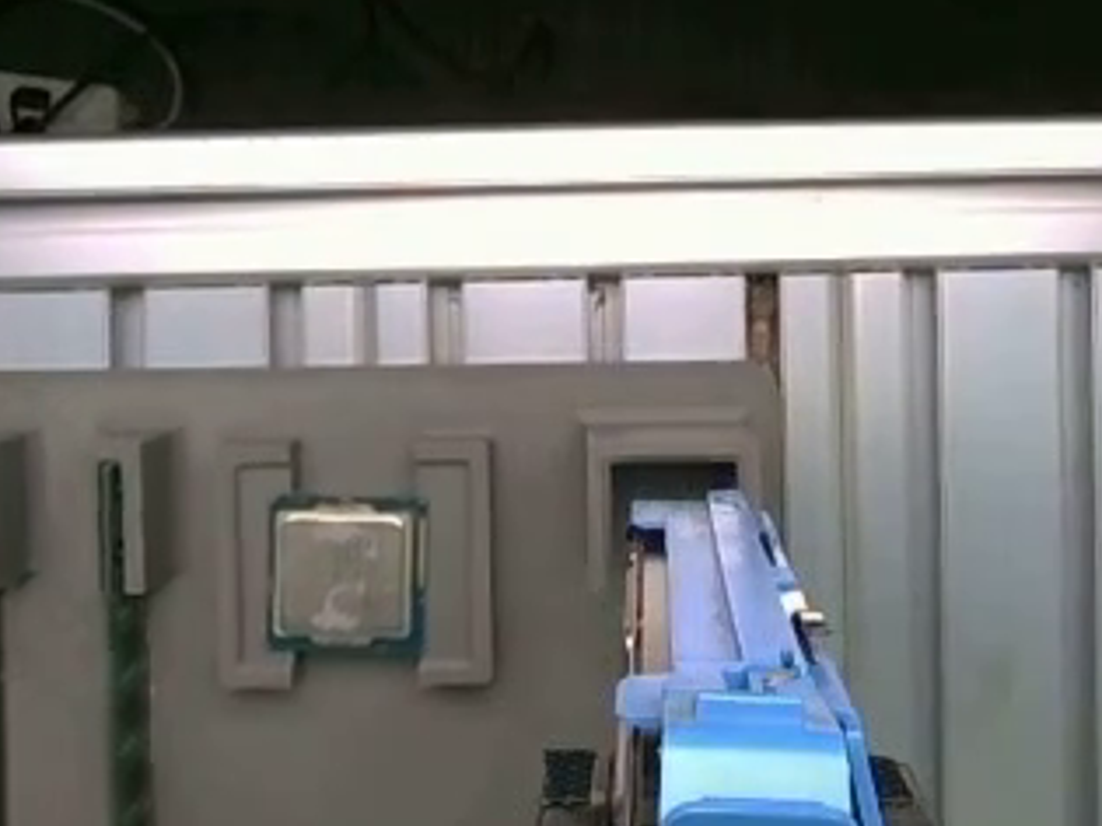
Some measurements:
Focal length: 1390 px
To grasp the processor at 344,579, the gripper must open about 3.6 cm.
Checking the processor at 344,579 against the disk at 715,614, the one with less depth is the disk.
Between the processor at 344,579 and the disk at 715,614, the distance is 17.0 cm.
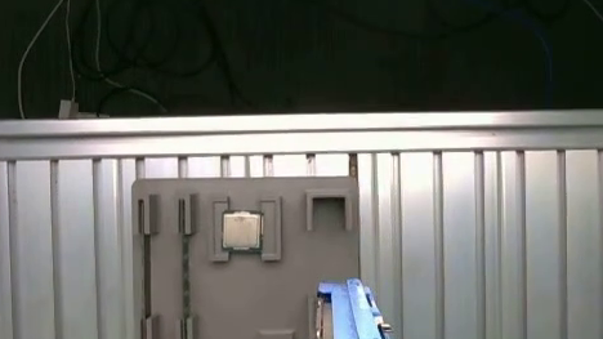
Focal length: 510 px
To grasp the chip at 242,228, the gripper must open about 3.3 cm.
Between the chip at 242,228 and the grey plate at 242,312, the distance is 7.9 cm.
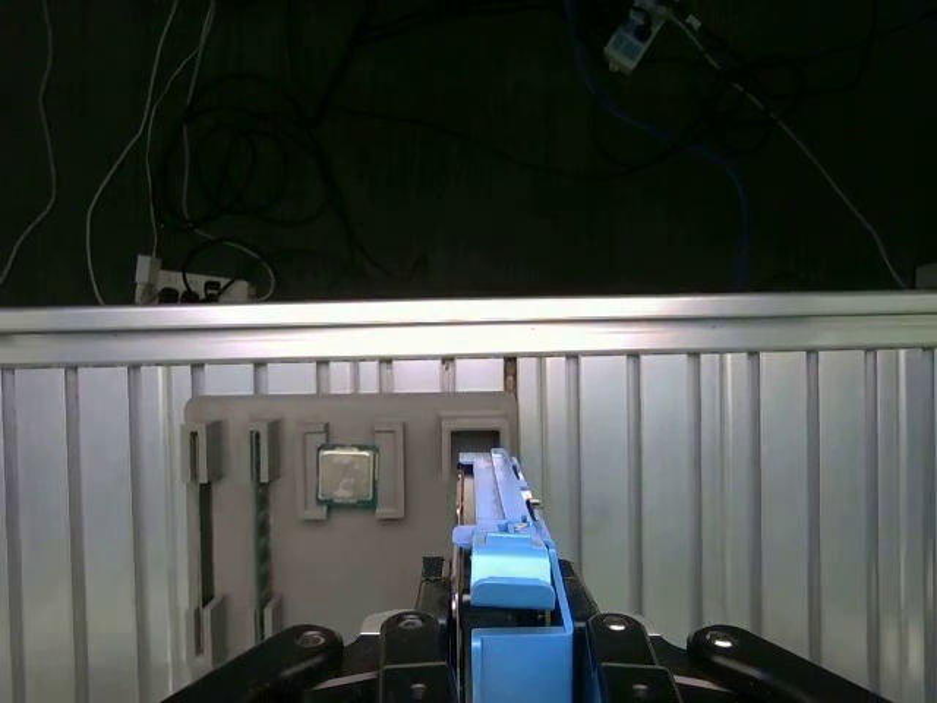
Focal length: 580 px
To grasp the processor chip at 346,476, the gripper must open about 3.6 cm.
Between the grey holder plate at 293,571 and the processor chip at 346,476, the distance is 7.2 cm.
